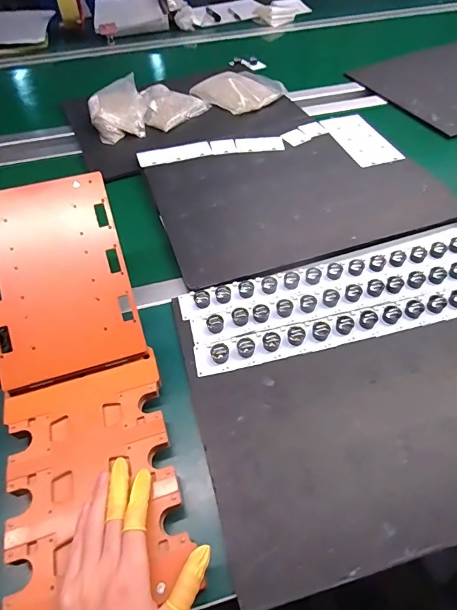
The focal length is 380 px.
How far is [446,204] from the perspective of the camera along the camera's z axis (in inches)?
25.19

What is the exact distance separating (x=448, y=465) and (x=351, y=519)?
12.0 cm

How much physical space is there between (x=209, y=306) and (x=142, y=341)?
115 millimetres

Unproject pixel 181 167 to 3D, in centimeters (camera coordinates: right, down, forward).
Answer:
(-8.8, -25.8, 71.9)

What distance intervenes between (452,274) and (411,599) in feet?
2.081

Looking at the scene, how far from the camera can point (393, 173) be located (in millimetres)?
697

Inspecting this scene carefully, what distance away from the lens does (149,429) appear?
1.331 feet

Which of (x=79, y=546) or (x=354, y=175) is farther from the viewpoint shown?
(x=354, y=175)

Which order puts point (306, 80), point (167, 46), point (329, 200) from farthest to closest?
point (306, 80)
point (167, 46)
point (329, 200)

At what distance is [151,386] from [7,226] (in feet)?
0.833

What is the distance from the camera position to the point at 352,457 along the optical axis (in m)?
0.404

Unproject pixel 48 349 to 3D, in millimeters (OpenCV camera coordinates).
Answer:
(-204, 50, 433)

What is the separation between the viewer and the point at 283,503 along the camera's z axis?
38.2cm

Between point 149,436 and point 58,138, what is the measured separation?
2.274 ft

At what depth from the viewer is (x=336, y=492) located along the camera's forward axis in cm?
38.6

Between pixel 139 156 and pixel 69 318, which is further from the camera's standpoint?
pixel 139 156

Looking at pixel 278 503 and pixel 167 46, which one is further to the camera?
pixel 167 46

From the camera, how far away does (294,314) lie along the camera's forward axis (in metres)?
0.520

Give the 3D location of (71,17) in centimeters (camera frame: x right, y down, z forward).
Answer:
(-48.2, -88.0, 117.1)

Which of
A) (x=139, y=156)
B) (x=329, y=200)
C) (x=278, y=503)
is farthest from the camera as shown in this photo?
(x=139, y=156)

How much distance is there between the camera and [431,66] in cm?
92.7

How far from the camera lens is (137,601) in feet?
0.968

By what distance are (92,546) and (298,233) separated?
19.21 inches
